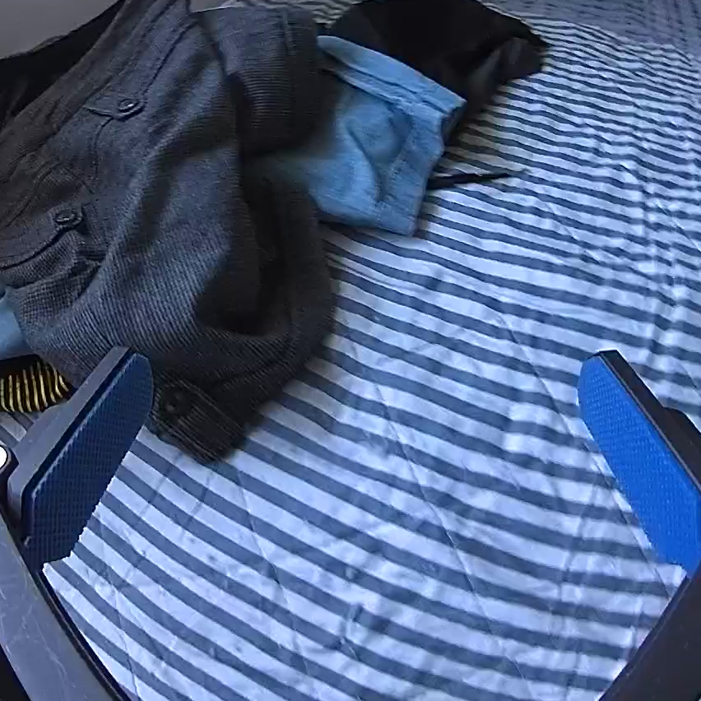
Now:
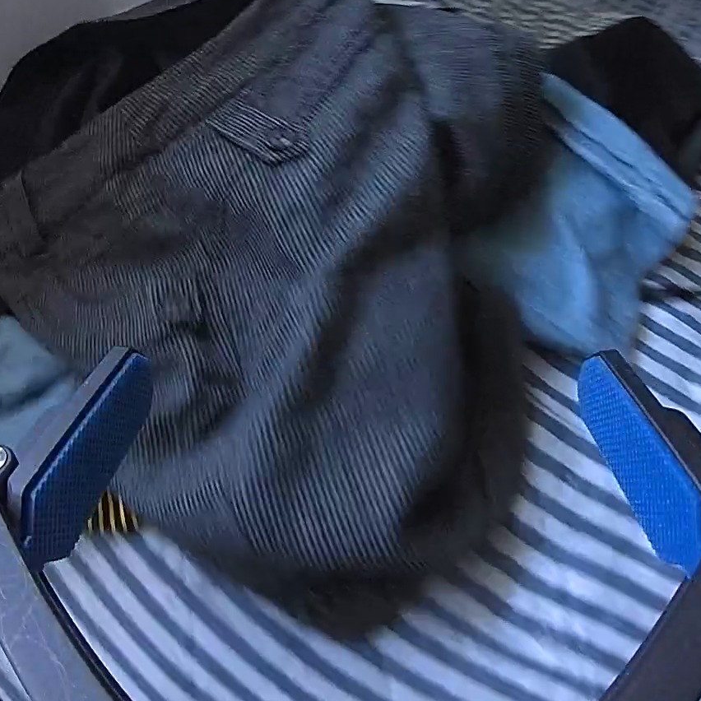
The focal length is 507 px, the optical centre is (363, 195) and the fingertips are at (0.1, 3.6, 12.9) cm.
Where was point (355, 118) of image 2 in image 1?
[172, 82]
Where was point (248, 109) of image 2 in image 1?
[108, 93]
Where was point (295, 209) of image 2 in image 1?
[135, 140]
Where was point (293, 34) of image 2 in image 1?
[136, 41]
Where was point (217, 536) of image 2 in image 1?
[89, 346]
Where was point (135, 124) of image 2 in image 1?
[38, 119]
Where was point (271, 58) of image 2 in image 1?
[123, 60]
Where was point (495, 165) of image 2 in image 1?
[276, 98]
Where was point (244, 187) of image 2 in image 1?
[105, 136]
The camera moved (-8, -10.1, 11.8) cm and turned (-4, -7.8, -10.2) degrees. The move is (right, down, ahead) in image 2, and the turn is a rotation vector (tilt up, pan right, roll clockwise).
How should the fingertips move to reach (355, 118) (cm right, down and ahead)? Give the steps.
Match in image 1: (172, 82)
Lens distortion: too large to triangulate
Depth by eye ≈ 29.0 cm
Right of the camera = (x - centre x) · depth / focal length = (355 - 363) · 29.0 / 507 = -0.5 cm
Down from the camera = (y - centre y) · depth / focal length = (118 - 195) · 29.0 / 507 = -4.4 cm
From the fingertips = (right, down, depth) - fingertips = (-0.5, -4.4, 29.0) - (0.1, 3.6, 12.9) = (-0.6, -8.0, 16.1) cm
Between the fingers? no
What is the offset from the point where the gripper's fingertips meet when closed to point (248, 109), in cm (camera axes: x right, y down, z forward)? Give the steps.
Match in image 1: (108, 93)
Lens distortion: too large to triangulate
Depth by eye ≈ 31.3 cm
Right of the camera ≈ -7.4 cm
Down from the camera ≈ -5.5 cm
From the fingertips = (right, down, depth) - fingertips = (-7.4, -5.5, 31.3) - (0.1, 3.6, 12.9) = (-7.5, -9.1, 18.4) cm
Between the fingers? no
